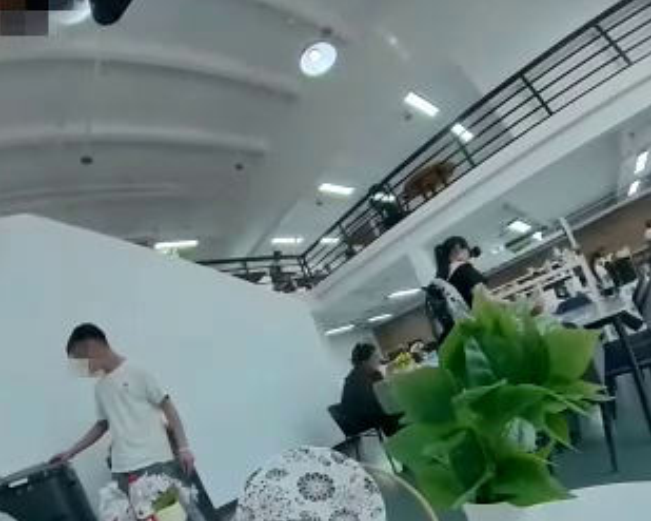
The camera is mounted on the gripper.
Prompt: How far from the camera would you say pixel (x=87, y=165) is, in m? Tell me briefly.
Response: Seen from the camera, pixel (x=87, y=165) lies at a depth of 4.44 metres.

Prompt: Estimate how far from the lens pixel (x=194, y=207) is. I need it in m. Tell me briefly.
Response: The depth of pixel (x=194, y=207) is 6.24 metres.

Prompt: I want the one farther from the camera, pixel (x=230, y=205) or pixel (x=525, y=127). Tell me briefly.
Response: Out of pixel (x=230, y=205) and pixel (x=525, y=127), the one further from the camera is pixel (x=230, y=205).

